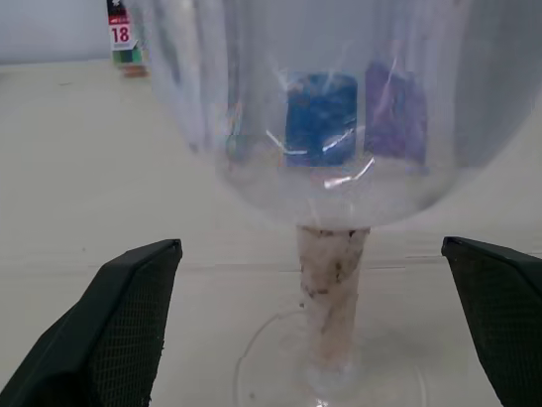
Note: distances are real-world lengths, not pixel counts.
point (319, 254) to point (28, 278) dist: 16.2 centimeters.
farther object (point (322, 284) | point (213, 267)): Point (213, 267).
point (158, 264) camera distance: 8.5 centimeters.
